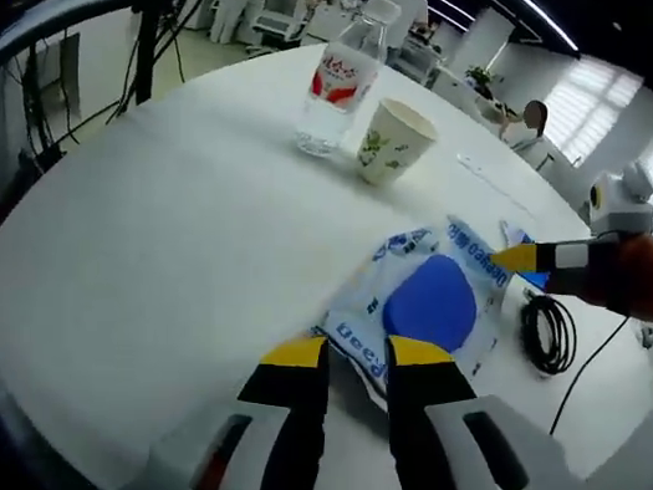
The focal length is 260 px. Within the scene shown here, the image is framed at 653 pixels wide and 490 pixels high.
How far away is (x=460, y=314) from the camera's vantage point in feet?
0.658

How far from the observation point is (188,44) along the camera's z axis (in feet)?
6.883

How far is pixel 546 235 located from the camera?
1.469 feet

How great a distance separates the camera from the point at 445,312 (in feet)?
0.643

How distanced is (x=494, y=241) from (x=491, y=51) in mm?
6351

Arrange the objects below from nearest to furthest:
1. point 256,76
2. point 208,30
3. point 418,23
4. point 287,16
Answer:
point 256,76
point 418,23
point 287,16
point 208,30

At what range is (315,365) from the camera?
9.1 cm

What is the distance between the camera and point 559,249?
0.535 ft

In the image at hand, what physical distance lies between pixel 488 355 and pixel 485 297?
0.063 m

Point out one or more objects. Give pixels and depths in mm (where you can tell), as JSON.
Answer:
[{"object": "clear water bottle", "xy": [341, 82]}, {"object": "black coiled cable", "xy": [547, 332]}, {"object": "paper cup", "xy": [393, 141], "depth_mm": 233}, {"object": "white table", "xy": [162, 238], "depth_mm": 159}]

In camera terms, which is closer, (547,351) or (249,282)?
(249,282)

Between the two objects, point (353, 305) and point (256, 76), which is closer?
point (353, 305)

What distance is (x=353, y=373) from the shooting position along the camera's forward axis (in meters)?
0.154

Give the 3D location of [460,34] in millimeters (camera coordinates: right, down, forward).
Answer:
(3029, -4944, 4084)

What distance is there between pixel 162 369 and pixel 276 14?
10.036 feet

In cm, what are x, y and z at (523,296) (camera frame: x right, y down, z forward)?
(25.3, 7.5, 27.0)

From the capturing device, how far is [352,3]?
8.834 ft

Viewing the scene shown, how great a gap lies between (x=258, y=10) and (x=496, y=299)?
3.180 m
